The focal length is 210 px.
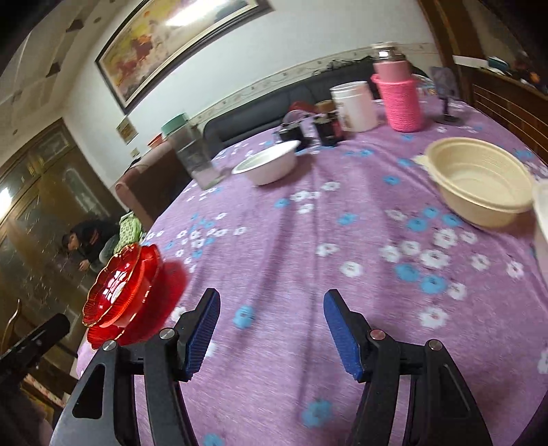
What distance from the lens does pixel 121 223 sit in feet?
5.557

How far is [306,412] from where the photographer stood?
0.355 ft

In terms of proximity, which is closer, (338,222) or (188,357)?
(188,357)

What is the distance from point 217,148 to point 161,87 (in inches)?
38.80

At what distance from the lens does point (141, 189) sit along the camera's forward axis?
4.026 ft

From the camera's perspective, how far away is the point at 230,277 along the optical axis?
246 mm

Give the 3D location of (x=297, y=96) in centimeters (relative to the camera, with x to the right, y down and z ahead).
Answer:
(18.5, -97.9, 122.7)

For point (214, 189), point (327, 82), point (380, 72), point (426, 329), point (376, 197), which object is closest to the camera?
point (426, 329)

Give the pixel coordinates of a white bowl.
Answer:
[267,166]

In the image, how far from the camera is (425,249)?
6.18 inches

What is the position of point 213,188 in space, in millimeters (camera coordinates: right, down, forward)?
(-140, -117, 498)

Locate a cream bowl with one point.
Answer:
(480, 182)

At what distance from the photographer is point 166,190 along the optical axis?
1.425m

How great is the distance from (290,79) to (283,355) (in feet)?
5.851

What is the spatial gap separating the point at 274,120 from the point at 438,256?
151.5cm

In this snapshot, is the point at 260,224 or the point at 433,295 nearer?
the point at 433,295

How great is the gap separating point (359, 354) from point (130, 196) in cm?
152.0

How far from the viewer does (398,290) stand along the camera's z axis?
0.146 meters

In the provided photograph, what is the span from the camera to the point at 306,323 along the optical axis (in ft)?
0.544
